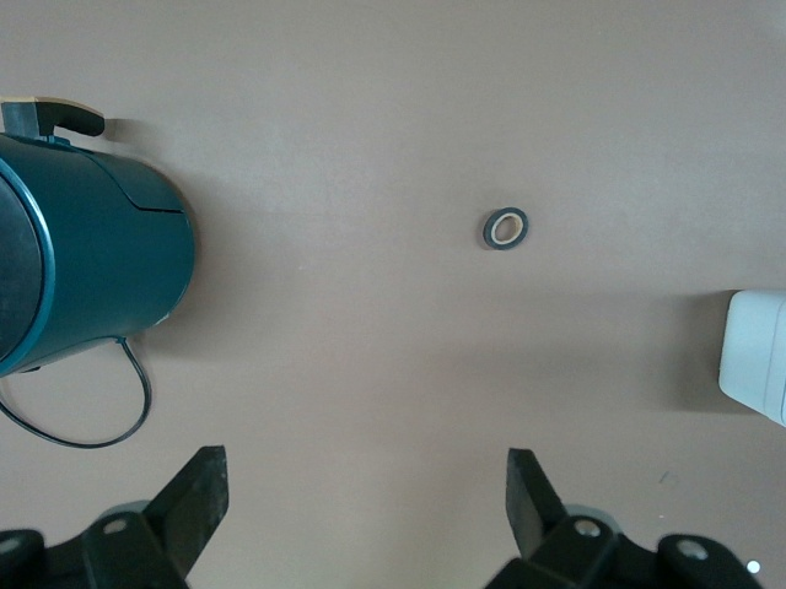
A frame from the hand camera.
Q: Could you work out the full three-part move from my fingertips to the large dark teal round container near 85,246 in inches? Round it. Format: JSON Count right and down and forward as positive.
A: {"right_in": -10, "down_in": -3, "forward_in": 10}
